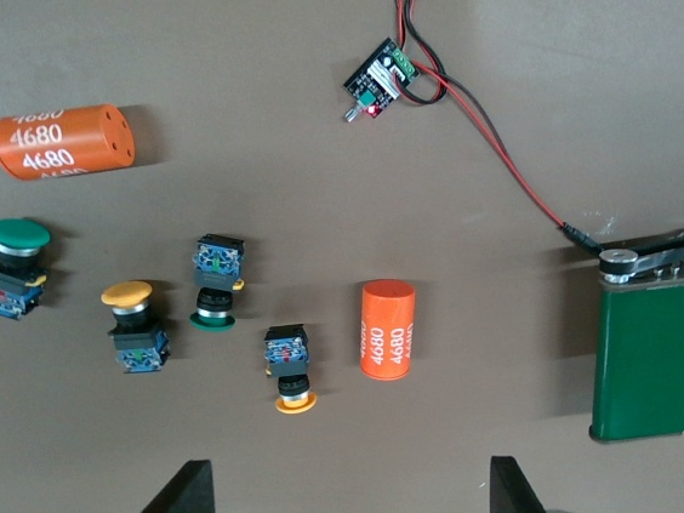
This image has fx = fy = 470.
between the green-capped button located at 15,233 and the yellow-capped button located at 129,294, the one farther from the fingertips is the green-capped button.
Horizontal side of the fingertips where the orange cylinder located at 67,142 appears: left
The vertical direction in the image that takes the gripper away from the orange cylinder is down.
